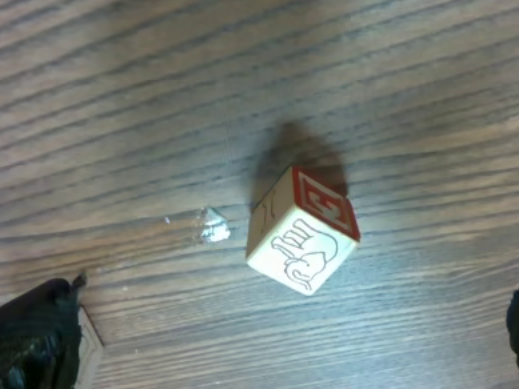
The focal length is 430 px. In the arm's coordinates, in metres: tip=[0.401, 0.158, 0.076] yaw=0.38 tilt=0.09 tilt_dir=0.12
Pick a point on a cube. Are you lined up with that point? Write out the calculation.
Cube: pixel (303, 229)
Spot straight below the gripper: (286, 146)
Error right in the image ≈ 0.004 m
Error up in the image ≈ -0.017 m
Image right, in the arm's axes = (cos(yaw), sin(yaw)) = (cos(0.38), sin(0.38)) = (0.929, 0.371)
Image up, in the arm's axes = (-sin(yaw), cos(yaw)) = (-0.371, 0.929)
Move = error right · image right + error up · image up = 0.004 · (0.929, 0.371) + (-0.017) · (-0.371, 0.929) = (0.010, -0.014) m
Goal = tip + move = (0.401, 0.158) + (0.010, -0.014) = (0.411, 0.144) m
Length of the move = √(0.010² + (-0.014)²) = 0.017 m
Lined up (within 0.02 m)? 0.017 < 0.02, so yes
